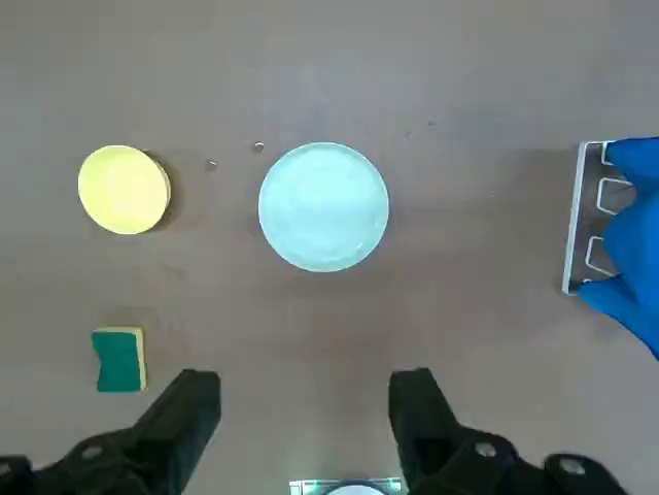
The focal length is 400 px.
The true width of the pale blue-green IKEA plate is 18 cm.
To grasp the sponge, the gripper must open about 7 cm.
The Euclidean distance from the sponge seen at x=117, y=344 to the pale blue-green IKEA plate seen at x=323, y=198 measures 39 cm.
